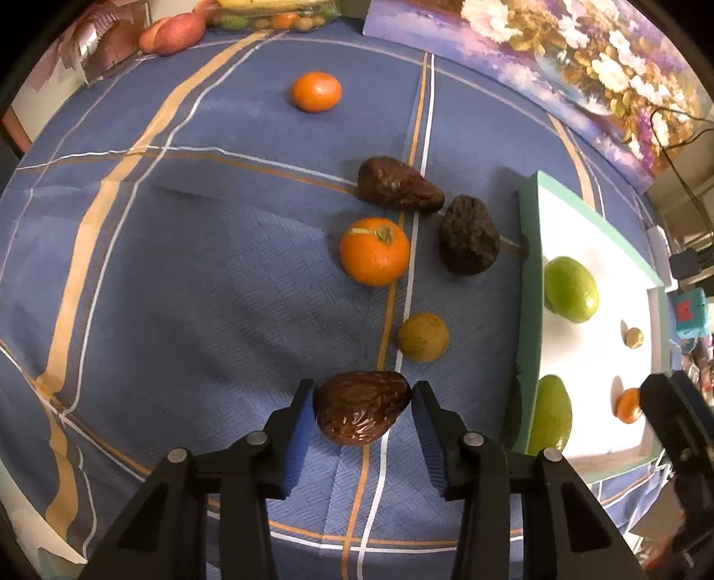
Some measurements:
* **nearest to cam (the surface at 333,393|the surface at 486,427):** The surface at 333,393
* **distance the surface at 486,427 to the surface at 401,503:** 6.7 cm
* **the surface at 506,141 depth beyond the surface at 346,420:** 9.3 cm
* **depth at the surface at 401,503:** 12.4 cm
* **lens-to-surface at 403,112 distance:** 18.3 cm
* **depth of the surface at 217,403:** 12.0 cm
* **the surface at 346,420 to the surface at 333,393 straight line:** 1.2 cm
* **the surface at 403,112 to the surface at 506,141 dist:** 10.7 cm
